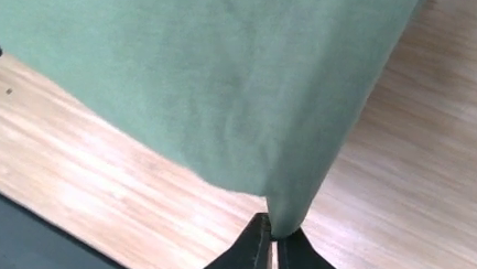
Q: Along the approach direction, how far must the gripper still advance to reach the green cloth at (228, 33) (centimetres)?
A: 5.0 cm
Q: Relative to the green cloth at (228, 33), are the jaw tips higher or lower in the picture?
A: lower
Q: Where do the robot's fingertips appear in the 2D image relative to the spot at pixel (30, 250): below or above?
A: above
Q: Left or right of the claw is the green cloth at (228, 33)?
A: left
